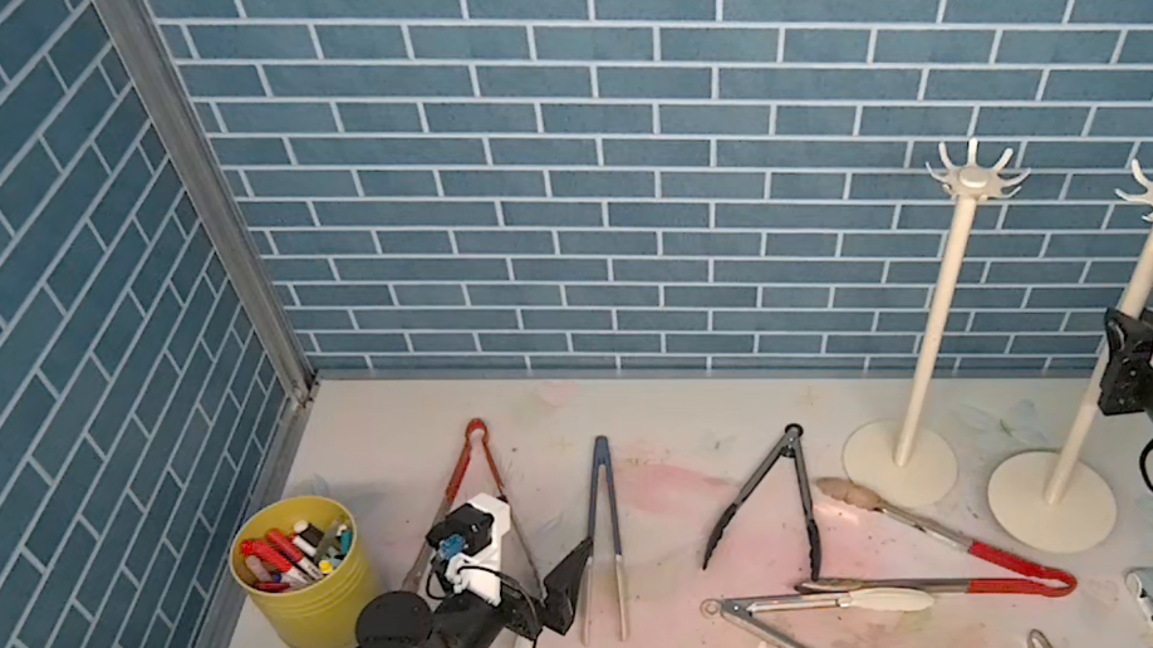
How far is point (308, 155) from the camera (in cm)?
101.7
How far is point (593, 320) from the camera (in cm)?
120.5
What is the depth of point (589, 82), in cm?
95.7
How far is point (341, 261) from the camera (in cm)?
112.7
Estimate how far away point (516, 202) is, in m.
1.070
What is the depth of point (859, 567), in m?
1.047
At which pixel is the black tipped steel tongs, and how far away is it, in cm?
(789, 443), 115.5 cm
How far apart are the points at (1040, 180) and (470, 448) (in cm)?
74.0
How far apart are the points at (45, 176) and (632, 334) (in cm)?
64.1
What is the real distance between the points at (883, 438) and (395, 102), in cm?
67.8
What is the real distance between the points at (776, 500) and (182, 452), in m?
0.660
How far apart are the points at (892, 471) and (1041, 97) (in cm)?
44.6
